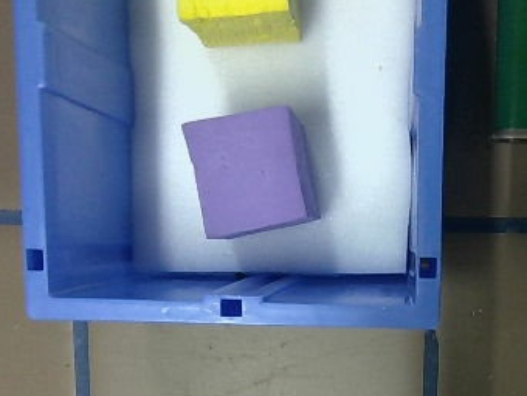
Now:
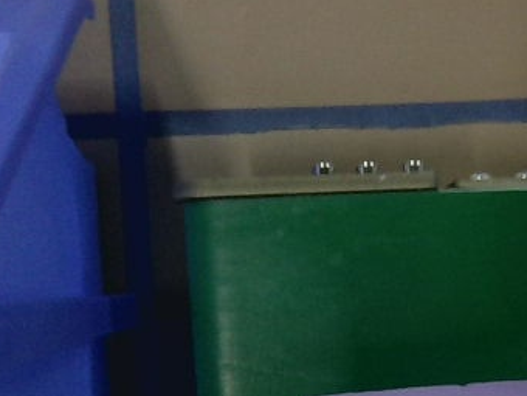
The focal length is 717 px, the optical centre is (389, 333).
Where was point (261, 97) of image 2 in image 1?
out of view
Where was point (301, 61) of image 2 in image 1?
out of view
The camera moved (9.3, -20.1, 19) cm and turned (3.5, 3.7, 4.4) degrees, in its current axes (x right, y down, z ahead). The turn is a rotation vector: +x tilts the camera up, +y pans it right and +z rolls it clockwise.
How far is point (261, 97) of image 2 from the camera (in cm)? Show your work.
In image 1: out of view, so can't triangulate
Depth: about 27.6 cm
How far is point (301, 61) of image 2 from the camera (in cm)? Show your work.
In image 1: out of view, so can't triangulate
Depth: about 27.5 cm
